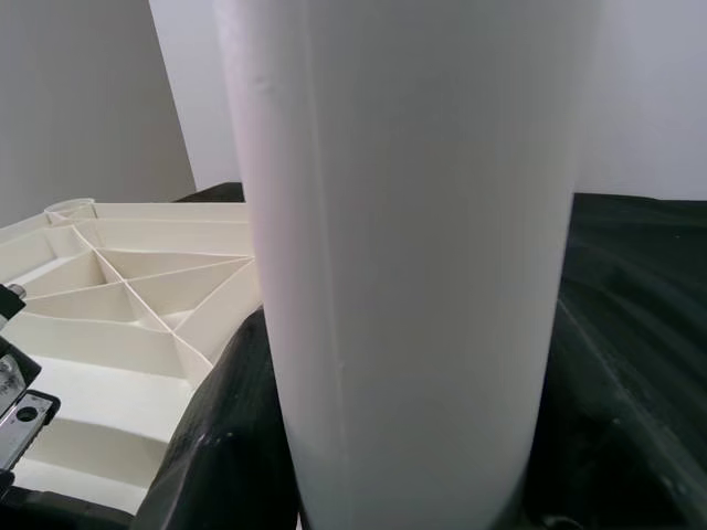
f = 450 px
* **3D distance between the spot at (452,489) and the spot at (286,432):** 2.3 centimeters
* **3D distance between the spot at (59,501) and the spot at (389,127):** 17.4 centimeters
* **3D distance between the spot at (488,114) and the spot at (298,486):** 5.4 centimeters
* **the spot at (298,486) range from camera:** 6.3 centimeters
